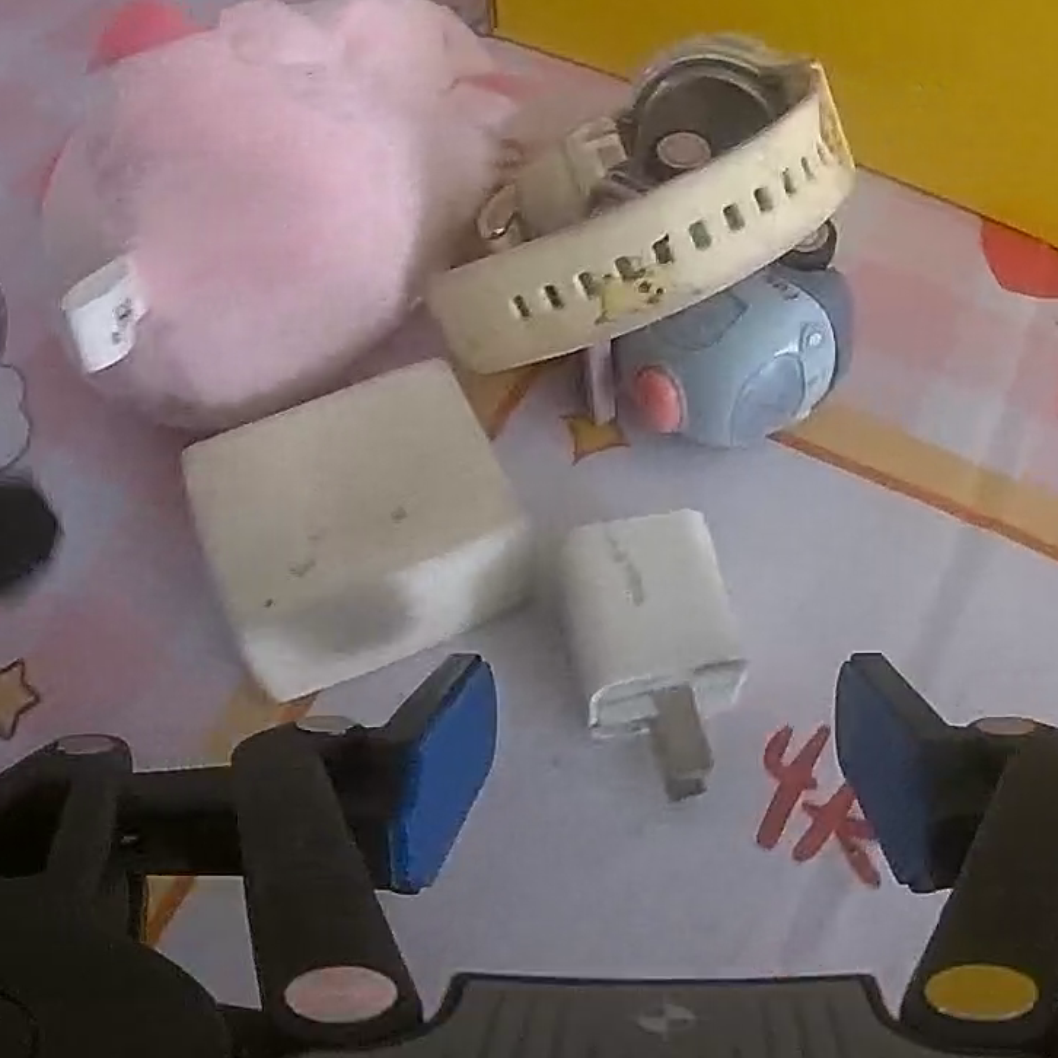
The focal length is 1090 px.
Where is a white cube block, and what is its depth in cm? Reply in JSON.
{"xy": [362, 525], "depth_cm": 17.3}
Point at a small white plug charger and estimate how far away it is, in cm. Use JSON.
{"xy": [650, 617], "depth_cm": 16.9}
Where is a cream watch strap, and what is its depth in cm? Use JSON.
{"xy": [663, 251], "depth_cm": 18.2}
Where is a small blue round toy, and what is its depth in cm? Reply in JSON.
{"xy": [741, 370], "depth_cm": 19.4}
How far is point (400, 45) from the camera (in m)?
0.202
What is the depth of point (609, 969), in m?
0.160
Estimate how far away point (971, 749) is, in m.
0.097
